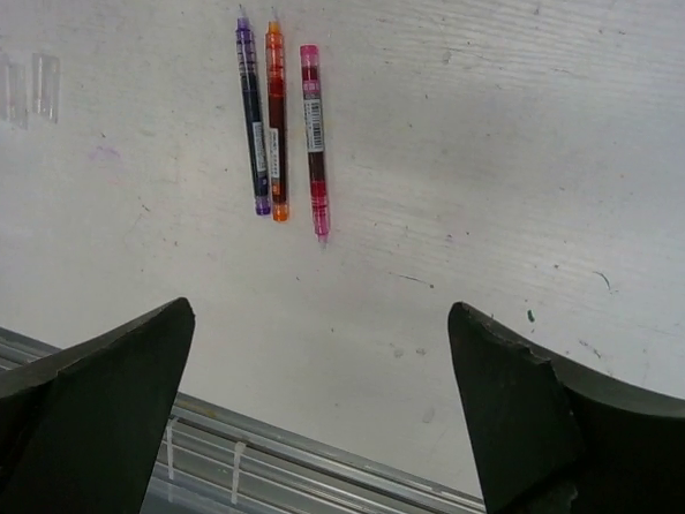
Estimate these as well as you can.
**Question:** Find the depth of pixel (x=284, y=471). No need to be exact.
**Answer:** roughly 15 in

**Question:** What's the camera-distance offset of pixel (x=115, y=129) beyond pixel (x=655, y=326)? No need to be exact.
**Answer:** roughly 2 in

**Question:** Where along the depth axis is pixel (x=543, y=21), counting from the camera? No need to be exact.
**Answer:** roughly 9 in

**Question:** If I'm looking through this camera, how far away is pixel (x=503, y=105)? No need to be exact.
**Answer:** roughly 10 in

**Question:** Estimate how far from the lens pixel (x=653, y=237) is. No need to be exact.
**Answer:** roughly 10 in

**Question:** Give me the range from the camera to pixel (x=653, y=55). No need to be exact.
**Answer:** roughly 9 in

